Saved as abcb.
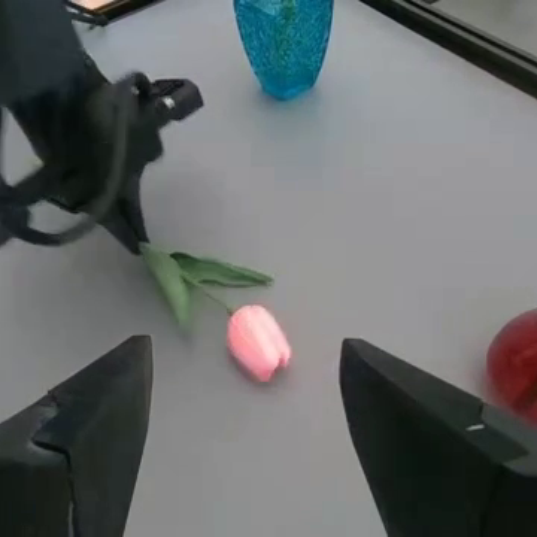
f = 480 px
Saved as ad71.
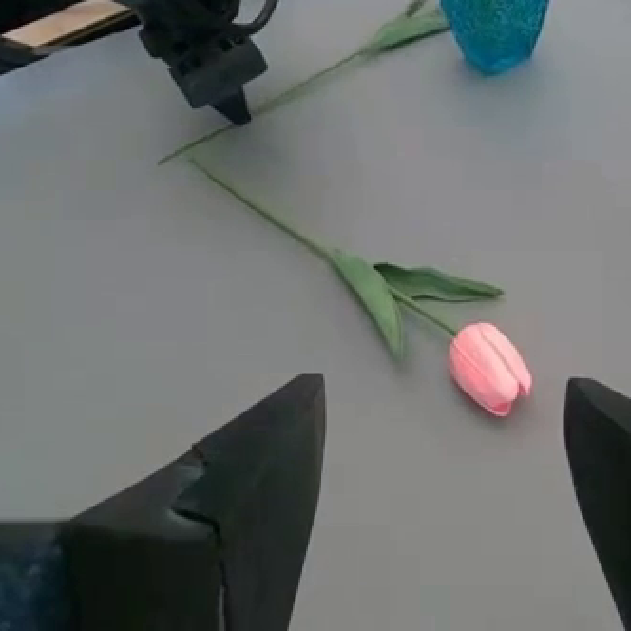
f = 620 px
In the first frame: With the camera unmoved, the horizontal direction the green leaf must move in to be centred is right.
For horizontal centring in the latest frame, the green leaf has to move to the left.
